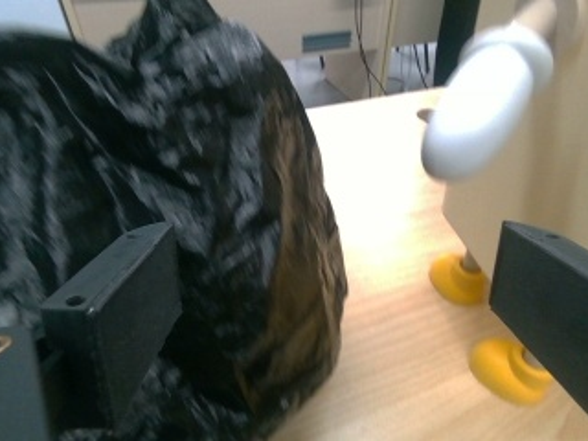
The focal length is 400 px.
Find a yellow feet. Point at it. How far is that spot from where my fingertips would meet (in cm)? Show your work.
Where the fingertips would meet: pixel (329, 246), depth ≈ 11.4 cm
Yellow feet: pixel (517, 381), depth ≈ 24.1 cm
Ahead = object depth − fingertip depth = 24.1 − 11.4 = 12.7 cm
Right of the fingertips ≈ 12.6 cm
Down from the fingertips ≈ 9.0 cm
Total distance = √(ahead² + right² + down²) = √(12.7² + 12.6² + 9.0²) = 20.0 cm
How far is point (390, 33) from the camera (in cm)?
163.0
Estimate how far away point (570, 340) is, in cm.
7.5
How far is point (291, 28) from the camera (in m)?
1.499
